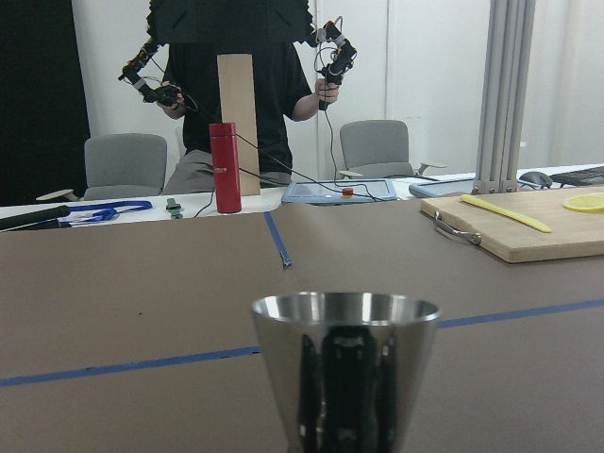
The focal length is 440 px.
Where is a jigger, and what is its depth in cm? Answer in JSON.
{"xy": [346, 354], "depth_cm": 18.0}
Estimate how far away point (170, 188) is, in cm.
149.8
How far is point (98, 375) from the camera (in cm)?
30.8
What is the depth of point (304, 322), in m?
0.19
